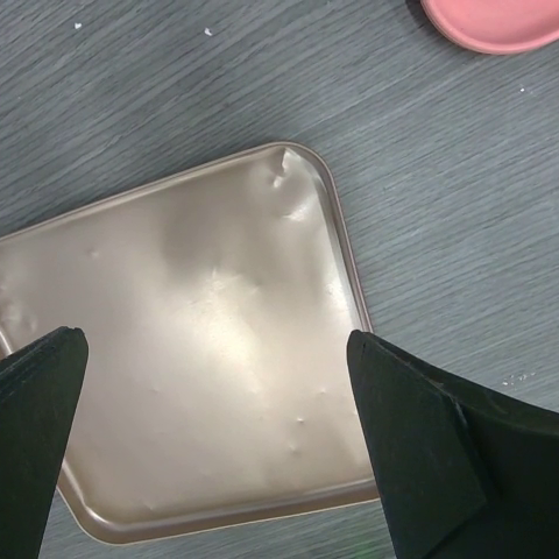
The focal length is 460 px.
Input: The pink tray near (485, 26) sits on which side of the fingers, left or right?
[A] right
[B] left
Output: A
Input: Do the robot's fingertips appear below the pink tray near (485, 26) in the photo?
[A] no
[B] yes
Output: B
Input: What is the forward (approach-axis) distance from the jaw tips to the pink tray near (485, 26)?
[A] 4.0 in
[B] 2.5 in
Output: A
